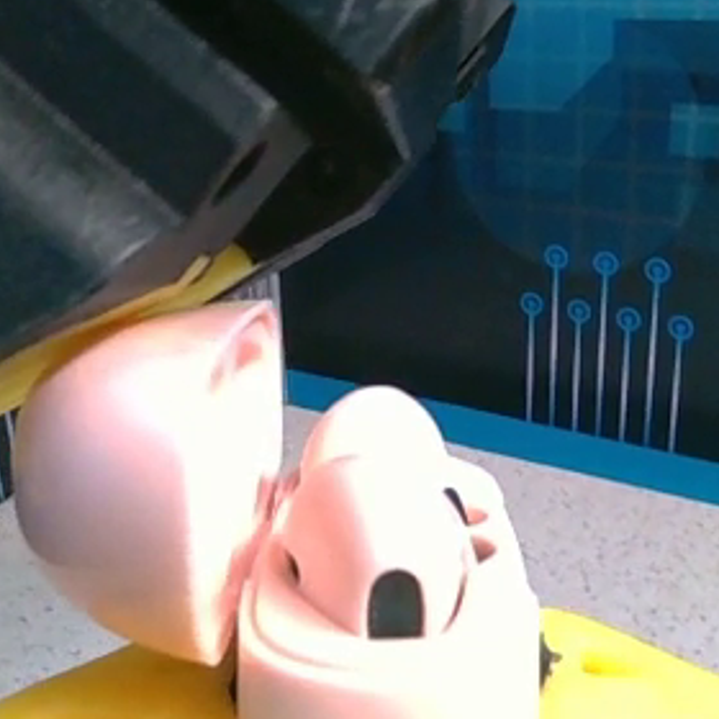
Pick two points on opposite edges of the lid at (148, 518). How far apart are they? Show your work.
Actual span ≈ 2.2 cm
Edge pixels: (148, 322), (148, 645)
Span in pixels = 645 - 322 = 323 px
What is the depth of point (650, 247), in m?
0.679
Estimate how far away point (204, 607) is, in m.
0.061
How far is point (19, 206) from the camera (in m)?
0.060
